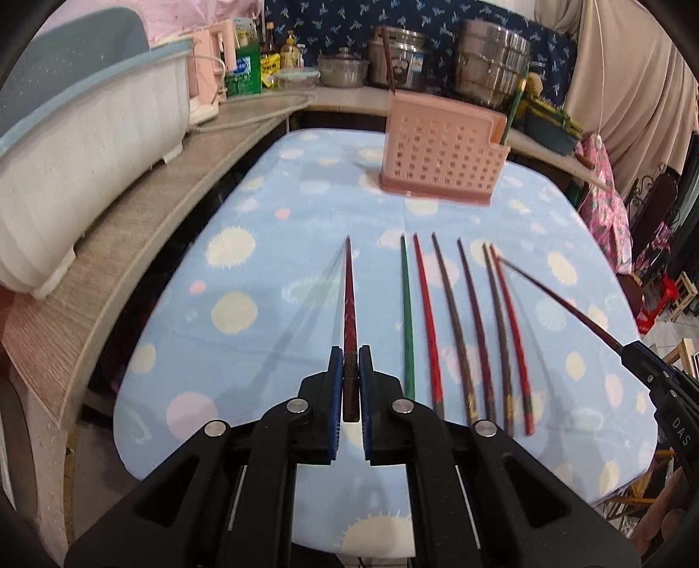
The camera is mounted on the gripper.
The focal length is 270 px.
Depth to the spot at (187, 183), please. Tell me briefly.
Around 27.2 cm.
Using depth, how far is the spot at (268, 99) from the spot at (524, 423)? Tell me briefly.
Approximately 77.1 cm.
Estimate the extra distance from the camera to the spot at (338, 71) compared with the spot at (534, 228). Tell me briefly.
The spot at (338, 71) sits 34.2 cm further back.
